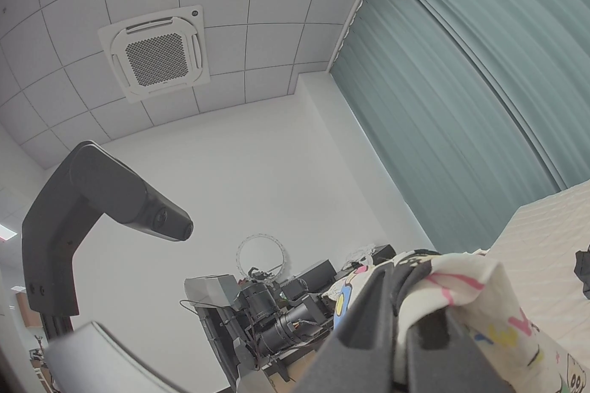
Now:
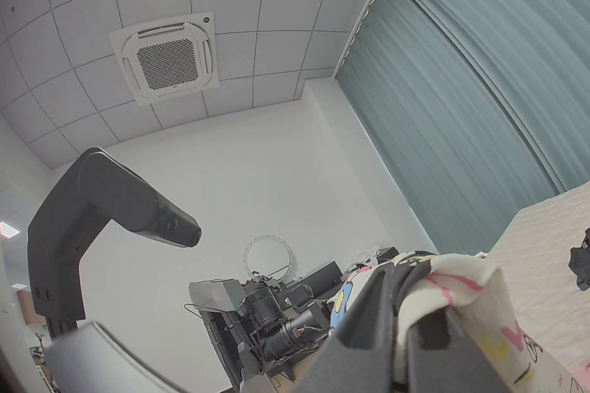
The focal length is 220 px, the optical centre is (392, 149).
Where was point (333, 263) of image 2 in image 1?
[327, 262]
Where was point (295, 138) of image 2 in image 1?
[289, 134]
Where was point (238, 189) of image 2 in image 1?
[230, 186]
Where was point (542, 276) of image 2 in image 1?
[545, 281]
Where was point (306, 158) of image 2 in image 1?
[300, 155]
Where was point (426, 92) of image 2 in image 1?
[422, 86]
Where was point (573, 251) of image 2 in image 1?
[579, 255]
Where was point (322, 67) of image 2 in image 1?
[316, 60]
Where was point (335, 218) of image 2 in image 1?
[330, 216]
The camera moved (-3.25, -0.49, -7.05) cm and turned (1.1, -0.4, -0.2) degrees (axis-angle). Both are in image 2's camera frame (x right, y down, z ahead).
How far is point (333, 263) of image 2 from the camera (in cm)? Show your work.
Same point in image 1: (327, 262)
Lens distortion: too large to triangulate
Depth ≈ 188.9 cm
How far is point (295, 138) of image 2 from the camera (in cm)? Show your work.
Same point in image 1: (289, 134)
Lens distortion: too large to triangulate
Depth ≈ 271.5 cm
